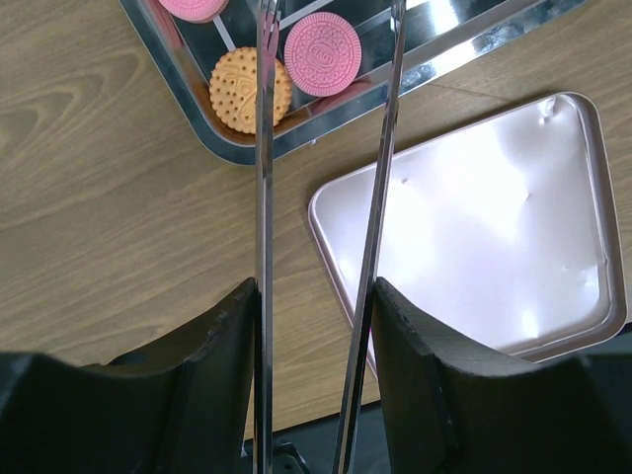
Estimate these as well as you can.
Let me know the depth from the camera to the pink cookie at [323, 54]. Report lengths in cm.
Roughly 22.2 centimetres.

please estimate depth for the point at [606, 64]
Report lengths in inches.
Roughly 8.9 inches.

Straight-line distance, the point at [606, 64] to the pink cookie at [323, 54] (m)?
Roughly 0.169 metres.

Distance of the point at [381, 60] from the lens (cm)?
Roughly 22.8 centimetres.

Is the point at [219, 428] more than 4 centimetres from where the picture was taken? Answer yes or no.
Yes.

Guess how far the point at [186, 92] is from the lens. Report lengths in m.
Roughly 0.227 metres.

